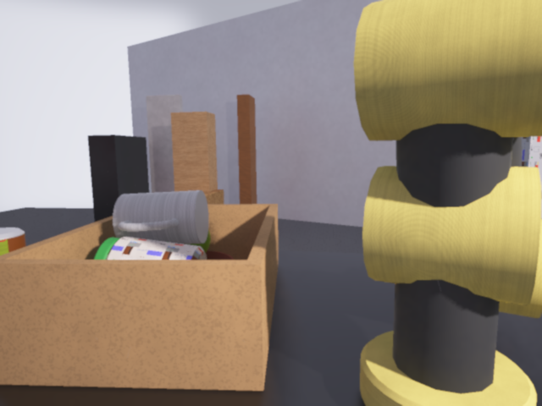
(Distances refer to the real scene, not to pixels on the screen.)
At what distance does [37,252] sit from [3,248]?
0.04m

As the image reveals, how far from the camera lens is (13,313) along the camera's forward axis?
33.7 centimetres

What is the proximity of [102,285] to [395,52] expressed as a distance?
304 mm

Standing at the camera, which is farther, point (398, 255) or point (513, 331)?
point (513, 331)

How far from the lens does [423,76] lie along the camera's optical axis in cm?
22.3

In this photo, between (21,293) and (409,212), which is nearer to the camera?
(409,212)

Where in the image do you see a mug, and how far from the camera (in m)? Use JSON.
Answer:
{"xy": [163, 207], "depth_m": 0.494}

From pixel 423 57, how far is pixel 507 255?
0.451 feet

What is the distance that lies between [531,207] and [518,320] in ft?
1.04

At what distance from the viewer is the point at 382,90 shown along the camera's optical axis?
238 mm

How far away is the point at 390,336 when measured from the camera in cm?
36.2

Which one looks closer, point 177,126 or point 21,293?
point 21,293

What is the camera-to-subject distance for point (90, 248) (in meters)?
0.49

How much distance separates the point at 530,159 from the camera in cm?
113.9

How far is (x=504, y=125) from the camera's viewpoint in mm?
225

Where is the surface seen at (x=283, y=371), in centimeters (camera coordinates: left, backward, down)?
(-1.2, -36.4, 17.0)

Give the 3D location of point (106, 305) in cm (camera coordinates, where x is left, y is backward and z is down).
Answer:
(15.0, -33.0, 9.4)

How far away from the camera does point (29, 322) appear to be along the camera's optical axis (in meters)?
0.34
